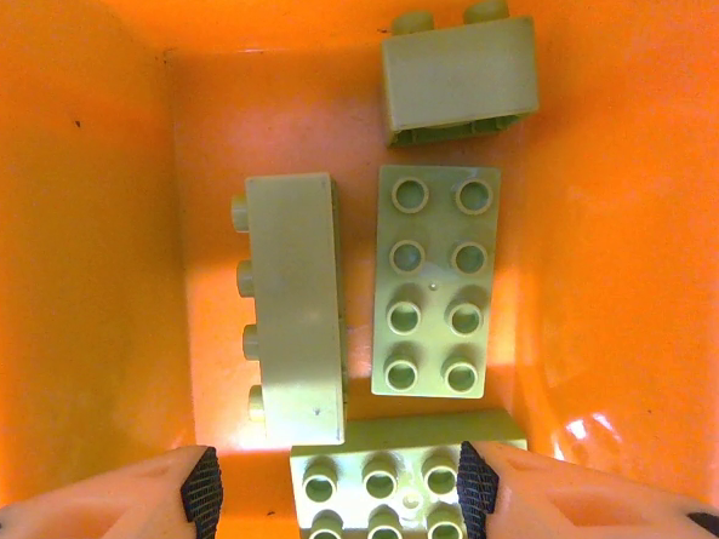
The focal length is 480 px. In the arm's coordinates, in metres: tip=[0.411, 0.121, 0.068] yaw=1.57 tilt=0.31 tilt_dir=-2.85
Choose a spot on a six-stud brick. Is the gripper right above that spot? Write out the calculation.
Six-stud brick: pixel (392, 486)
Spot straight below the gripper: (346, 425)
Offset right in the picture ≈ 0.011 m
Offset up in the picture ≈ -0.023 m
Picture right, in the arm's axes = (cos(yaw), sin(yaw)) = (cos(1.57), sin(1.57)) = (0.001, 1.000)
Picture up, in the arm's axes = (-sin(yaw), cos(yaw)) = (-1.000, 0.001)
Move = offset right * picture right + offset up * picture up = 0.011 * (0.001, 1.000) + (-0.023) * (-1.000, 0.001) = (0.023, 0.011) m
Target = tip + move = (0.411, 0.121) + (0.023, 0.011) = (0.434, 0.132) m
Distance to move = sqrt(0.023^2 + 0.011^2) = 0.025 m
Lined up (within 0.02 m)? 0.025 >= 0.02, so no
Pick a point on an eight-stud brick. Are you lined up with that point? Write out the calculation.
Eight-stud brick: pixel (434, 280)
Spot straight below the gripper: (346, 425)
Offset right in the picture ≈ 0.022 m
Offset up in the picture ≈ 0.031 m
Picture right, in the arm's axes = (cos(yaw), sin(yaw)) = (cos(1.57), sin(1.57)) = (0.001, 1.000)
Picture up, in the arm's axes = (-sin(yaw), cos(yaw)) = (-1.000, 0.001)
Move = offset right * picture right + offset up * picture up = 0.022 * (0.001, 1.000) + 0.031 * (-1.000, 0.001) = (-0.031, 0.022) m
Target = tip + move = (0.411, 0.121) + (-0.031, 0.022) = (0.380, 0.143) m
Distance to move = sqrt((-0.031)^2 + 0.022^2) = 0.038 m
Lined up (within 0.02 m)? 0.038 >= 0.02, so no
